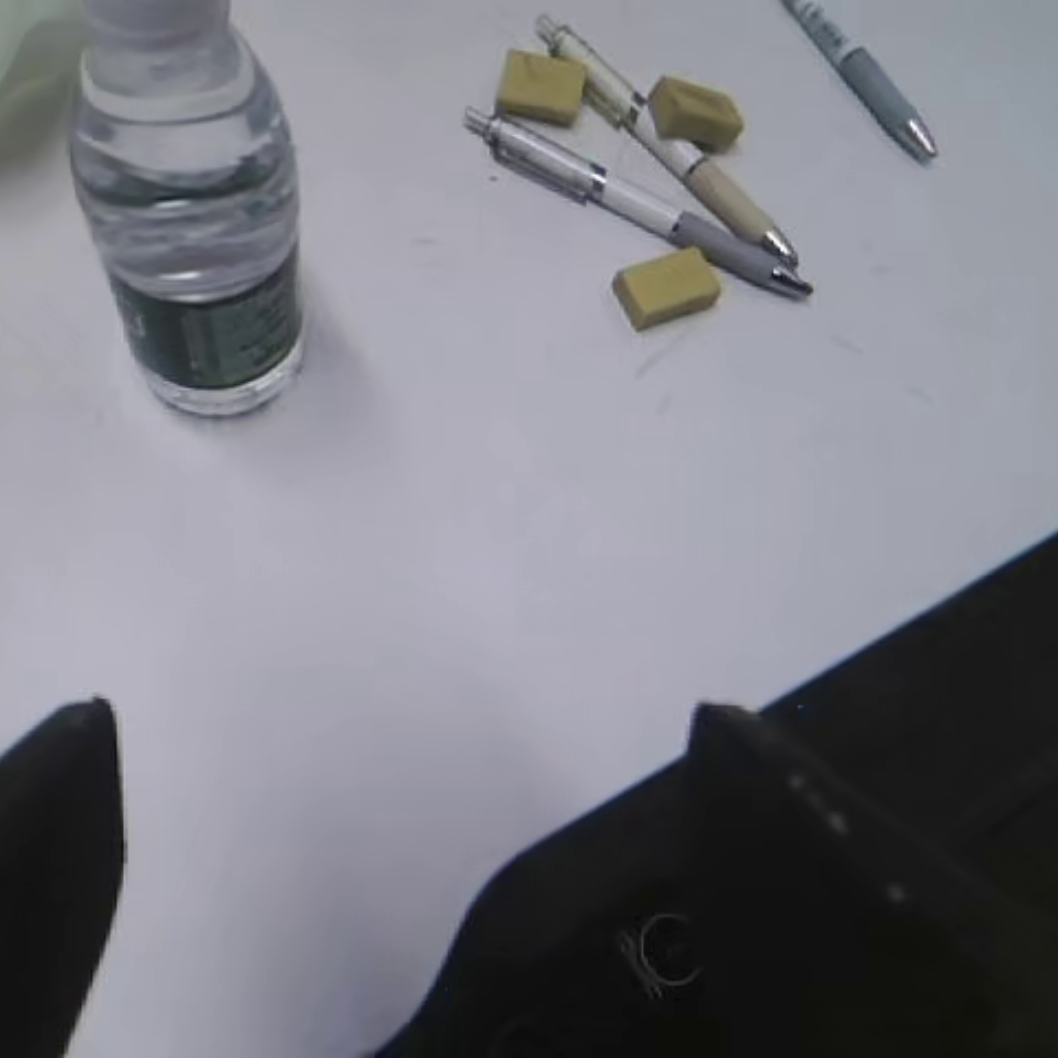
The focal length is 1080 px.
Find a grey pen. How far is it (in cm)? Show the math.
Location: (519, 148)
Edges: (466, 121), (809, 292)
Size in the image = sqrt((809 - 466)^2 + (292 - 121)^2) = 383 px
Actual size ≈ 14.5 cm
Distance = focal length * actual size / size in the image = 1080 * 14.5 / 383 = 40.9 cm
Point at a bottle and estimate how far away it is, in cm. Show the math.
Location: (181, 137)
Edges: (82, 210), (295, 203)
Size in the image = sqrt((295 - 82)^2 + (210 - 203)^2) = 213 px
Actual size ≈ 5.5 cm
Distance = focal length * actual size / size in the image = 1080 * 5.5 / 213 = 27.9 cm
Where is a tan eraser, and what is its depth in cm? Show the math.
Location: (666, 287)
Edges: (622, 303), (712, 272)
Size in the image = sqrt((712 - 622)^2 + (303 - 272)^2) = 95 px
Actual size ≈ 3.5 cm
Distance = focal length * actual size / size in the image = 1080 * 3.5 / 95 = 39.8 cm
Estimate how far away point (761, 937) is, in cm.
9.8
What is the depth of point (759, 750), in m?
0.103
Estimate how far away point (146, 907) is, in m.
0.311
